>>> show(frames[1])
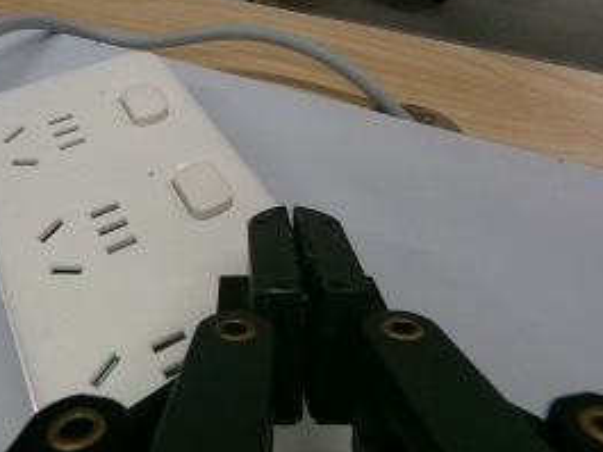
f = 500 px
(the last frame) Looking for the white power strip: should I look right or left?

Left

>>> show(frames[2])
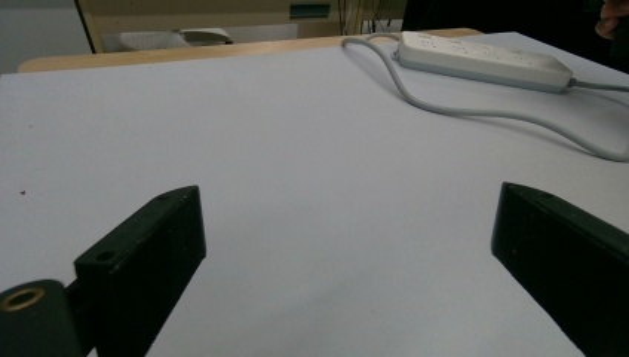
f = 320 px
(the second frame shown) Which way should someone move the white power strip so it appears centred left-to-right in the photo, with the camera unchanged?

Left

